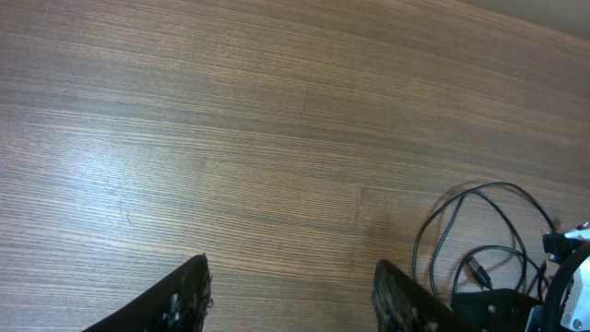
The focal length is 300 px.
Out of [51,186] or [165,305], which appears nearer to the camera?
[165,305]

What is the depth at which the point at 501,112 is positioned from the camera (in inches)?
15.00

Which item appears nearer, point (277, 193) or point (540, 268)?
point (277, 193)

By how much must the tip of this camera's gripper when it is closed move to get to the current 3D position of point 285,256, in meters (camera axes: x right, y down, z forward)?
(-0.009, 0.054, 0.196)

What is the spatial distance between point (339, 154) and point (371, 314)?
0.544 ft

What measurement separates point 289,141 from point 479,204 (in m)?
0.234

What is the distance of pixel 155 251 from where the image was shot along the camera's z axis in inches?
10.65

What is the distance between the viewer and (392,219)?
0.321m

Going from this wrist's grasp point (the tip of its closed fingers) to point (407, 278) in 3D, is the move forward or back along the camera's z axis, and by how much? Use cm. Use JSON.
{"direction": "back", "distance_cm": 1.7}

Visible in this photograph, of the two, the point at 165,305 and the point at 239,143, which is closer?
the point at 165,305

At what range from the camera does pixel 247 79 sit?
0.324 meters

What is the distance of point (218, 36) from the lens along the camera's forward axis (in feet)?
1.079

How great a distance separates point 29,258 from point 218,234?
15.7 centimetres

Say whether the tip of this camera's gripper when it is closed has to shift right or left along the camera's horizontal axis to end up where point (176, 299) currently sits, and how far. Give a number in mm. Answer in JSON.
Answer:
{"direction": "left", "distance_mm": 27}

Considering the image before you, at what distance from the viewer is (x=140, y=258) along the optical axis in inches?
10.51

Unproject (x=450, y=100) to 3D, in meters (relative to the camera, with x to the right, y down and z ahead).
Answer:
(0.193, -0.083, 0.370)

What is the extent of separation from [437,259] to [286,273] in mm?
166

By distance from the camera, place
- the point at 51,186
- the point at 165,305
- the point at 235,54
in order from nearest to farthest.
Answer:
1. the point at 165,305
2. the point at 51,186
3. the point at 235,54

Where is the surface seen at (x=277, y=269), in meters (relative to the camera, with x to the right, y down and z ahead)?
(-0.018, 0.099, 0.287)

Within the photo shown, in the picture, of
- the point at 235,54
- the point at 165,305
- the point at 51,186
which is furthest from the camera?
the point at 235,54

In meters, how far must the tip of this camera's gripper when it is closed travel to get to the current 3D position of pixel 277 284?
0.206

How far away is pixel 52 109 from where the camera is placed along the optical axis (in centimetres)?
28.0

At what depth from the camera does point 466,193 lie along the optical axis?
0.346 metres

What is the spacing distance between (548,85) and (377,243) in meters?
0.339

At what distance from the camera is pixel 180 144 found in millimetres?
296

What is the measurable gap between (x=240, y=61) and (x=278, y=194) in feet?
0.497

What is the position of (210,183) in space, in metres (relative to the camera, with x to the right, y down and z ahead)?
(-0.083, 0.017, 0.293)
